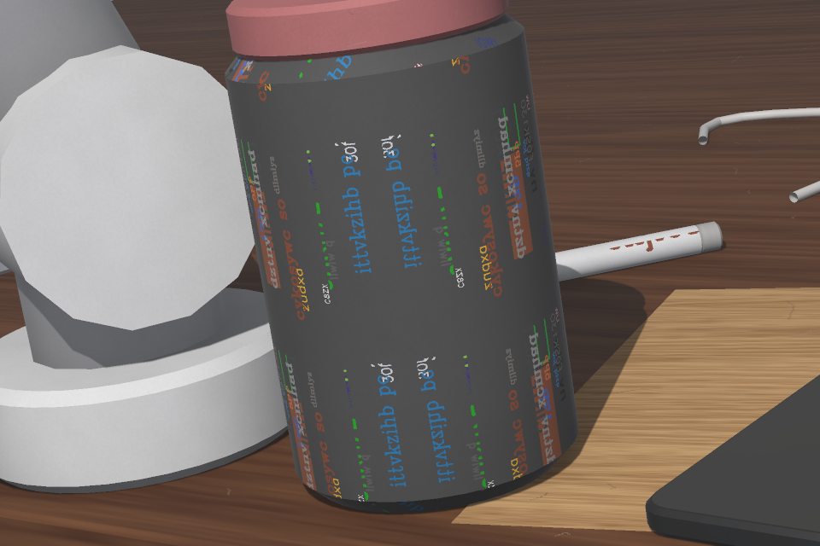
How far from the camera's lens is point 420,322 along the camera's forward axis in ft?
1.750

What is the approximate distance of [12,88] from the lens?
590 millimetres

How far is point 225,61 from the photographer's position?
58.59 inches

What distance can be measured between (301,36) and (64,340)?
0.158 metres

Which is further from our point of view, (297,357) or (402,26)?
(297,357)

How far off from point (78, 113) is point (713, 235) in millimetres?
289

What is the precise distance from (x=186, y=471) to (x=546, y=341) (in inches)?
5.13

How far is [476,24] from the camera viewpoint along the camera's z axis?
0.529 metres

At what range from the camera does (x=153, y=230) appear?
600 mm

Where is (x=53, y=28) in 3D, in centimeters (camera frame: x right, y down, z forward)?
(-11.0, -7.5, 59.1)

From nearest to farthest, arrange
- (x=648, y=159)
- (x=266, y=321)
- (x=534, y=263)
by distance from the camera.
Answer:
(x=534, y=263) < (x=266, y=321) < (x=648, y=159)

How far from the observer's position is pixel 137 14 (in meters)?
1.887

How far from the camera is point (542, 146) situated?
1.013m

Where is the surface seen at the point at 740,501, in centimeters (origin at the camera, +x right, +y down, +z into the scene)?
(8.7, 6.0, 50.7)

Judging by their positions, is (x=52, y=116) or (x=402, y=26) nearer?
(x=402, y=26)

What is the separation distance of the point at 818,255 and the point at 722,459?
22.6cm

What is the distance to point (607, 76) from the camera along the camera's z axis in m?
1.181

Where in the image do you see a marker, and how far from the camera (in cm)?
(638, 251), 76.1 cm
